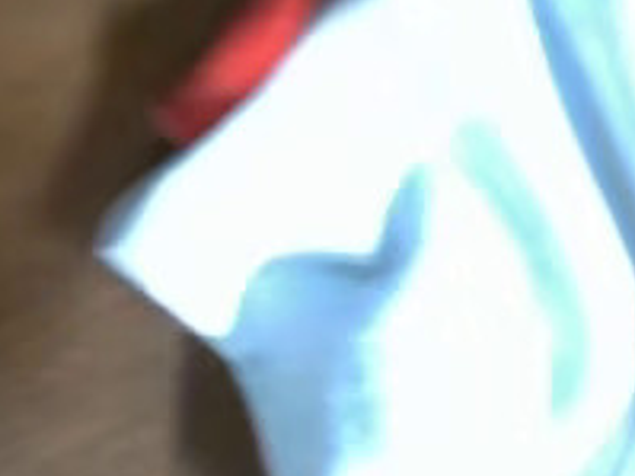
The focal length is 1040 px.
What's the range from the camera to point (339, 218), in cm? 14
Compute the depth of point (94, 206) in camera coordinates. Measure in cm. 15
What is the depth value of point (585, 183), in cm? 15
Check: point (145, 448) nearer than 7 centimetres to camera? no
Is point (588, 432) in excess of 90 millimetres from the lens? yes
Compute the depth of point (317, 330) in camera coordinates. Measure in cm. 14
